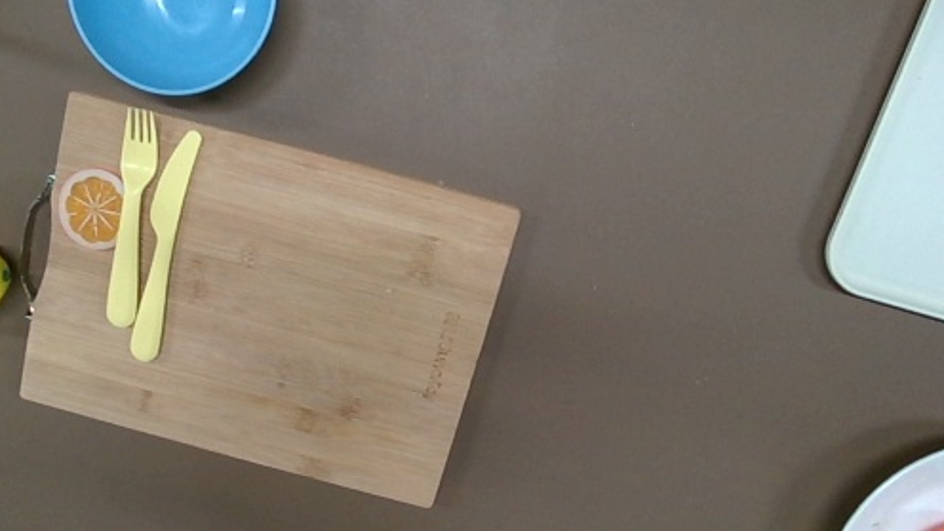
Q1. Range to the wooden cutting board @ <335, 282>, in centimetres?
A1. 53.2 centimetres.

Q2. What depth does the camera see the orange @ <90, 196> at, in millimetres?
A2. 528 millimetres.

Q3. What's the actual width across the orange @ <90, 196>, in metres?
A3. 0.045 metres.

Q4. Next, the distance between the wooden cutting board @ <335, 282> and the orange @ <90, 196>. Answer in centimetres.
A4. 18.7 centimetres.

